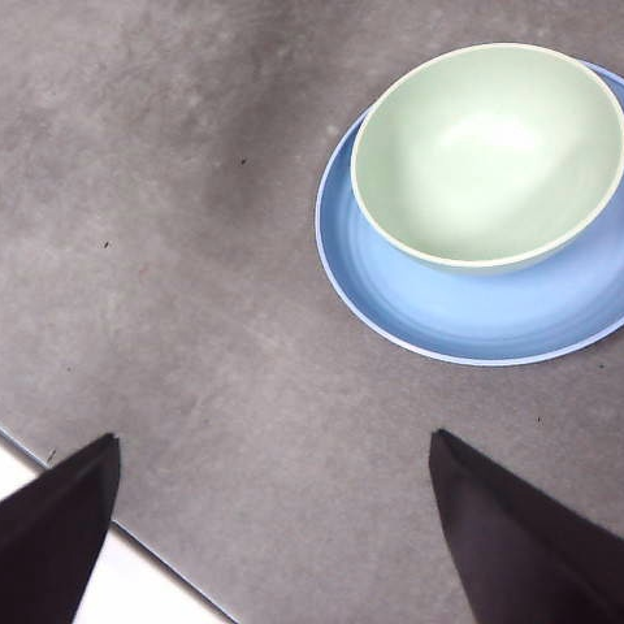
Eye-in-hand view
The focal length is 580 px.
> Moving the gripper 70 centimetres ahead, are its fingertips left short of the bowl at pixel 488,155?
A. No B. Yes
A.
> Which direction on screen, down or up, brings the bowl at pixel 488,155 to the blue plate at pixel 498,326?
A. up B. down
B.
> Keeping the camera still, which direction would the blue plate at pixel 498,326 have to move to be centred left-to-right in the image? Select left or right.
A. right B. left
B.
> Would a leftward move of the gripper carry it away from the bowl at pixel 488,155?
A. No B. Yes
B.
